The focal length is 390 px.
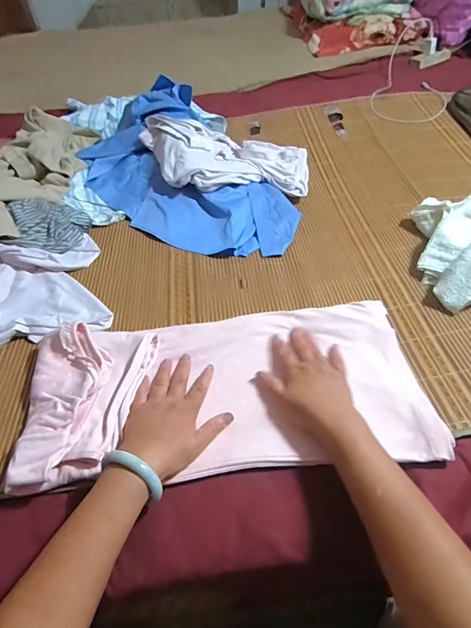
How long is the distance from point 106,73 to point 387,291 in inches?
58.94

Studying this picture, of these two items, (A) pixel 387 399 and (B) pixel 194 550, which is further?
(A) pixel 387 399

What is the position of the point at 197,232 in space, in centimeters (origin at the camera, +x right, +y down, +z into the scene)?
(-7.5, -16.1, 77.7)

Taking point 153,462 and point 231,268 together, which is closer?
point 153,462

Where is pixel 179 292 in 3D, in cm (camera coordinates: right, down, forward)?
(-9.6, -3.7, 67.1)

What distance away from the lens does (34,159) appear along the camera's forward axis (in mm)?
917

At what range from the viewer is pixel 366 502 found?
38.3 centimetres

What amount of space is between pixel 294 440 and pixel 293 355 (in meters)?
0.119

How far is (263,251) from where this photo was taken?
0.739 meters

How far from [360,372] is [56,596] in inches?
16.58

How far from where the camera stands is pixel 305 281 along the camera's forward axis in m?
0.691

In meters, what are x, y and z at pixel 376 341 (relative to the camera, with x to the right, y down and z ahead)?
(0.208, 0.041, 0.575)

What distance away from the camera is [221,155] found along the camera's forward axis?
0.893 meters

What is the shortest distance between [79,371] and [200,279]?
0.840 feet

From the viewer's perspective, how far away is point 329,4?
144.4 cm

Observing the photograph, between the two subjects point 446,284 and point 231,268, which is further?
point 231,268

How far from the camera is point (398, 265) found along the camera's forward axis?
70.2 centimetres

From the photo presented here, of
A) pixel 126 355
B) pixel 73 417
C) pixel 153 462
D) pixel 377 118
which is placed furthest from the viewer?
pixel 377 118

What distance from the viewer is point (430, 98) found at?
112.7 centimetres

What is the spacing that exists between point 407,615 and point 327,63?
5.404 ft

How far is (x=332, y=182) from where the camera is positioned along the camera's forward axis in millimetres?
914

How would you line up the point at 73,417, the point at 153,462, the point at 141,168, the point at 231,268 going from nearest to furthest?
the point at 153,462
the point at 73,417
the point at 231,268
the point at 141,168

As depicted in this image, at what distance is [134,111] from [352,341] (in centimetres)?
80.5
